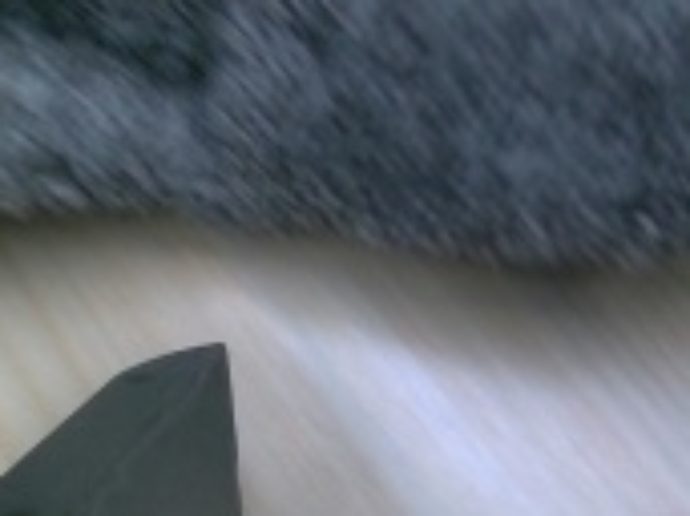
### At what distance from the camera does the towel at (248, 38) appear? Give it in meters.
0.143

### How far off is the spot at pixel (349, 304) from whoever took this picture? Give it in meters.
0.130

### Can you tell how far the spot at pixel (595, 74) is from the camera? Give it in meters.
0.122

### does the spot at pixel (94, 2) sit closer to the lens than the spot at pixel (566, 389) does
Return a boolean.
False

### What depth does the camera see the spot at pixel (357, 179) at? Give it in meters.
0.136

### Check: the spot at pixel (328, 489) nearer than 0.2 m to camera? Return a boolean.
True

